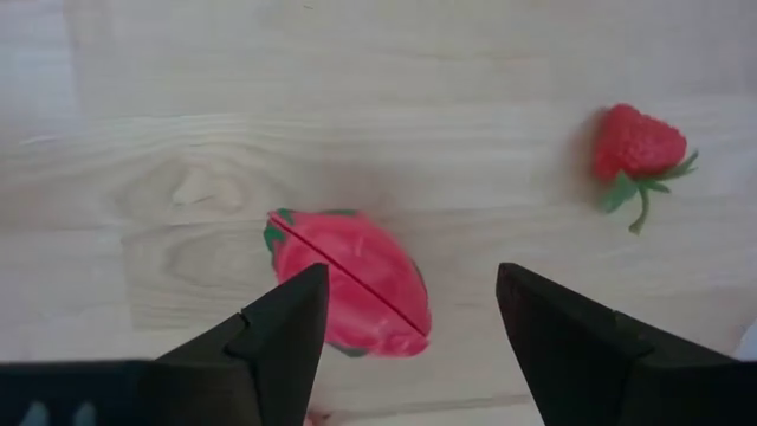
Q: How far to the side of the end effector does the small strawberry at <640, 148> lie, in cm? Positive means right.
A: 9.6
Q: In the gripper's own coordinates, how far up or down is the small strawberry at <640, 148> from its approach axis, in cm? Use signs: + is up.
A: 2.8
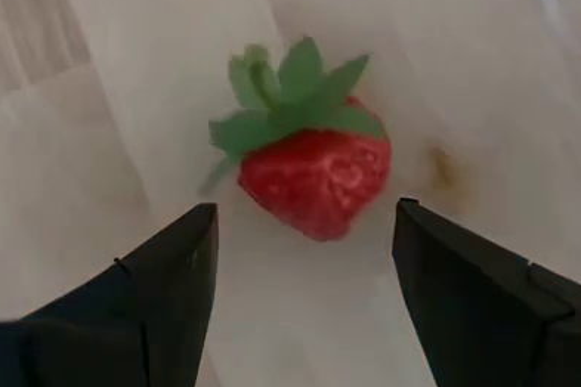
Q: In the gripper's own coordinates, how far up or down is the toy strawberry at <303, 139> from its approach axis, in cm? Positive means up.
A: 1.7
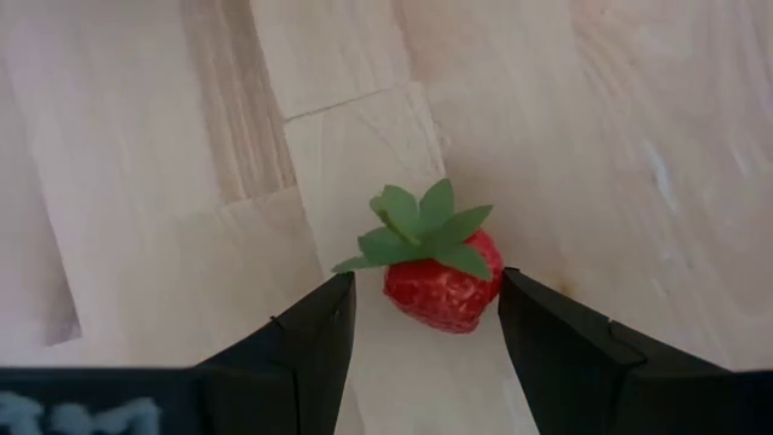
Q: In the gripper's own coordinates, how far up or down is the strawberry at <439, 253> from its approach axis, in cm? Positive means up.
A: 1.1
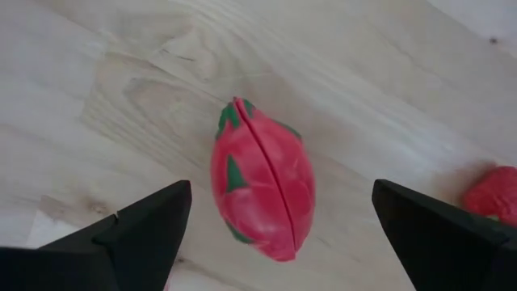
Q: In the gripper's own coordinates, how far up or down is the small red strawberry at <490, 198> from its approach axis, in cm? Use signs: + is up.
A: -1.7
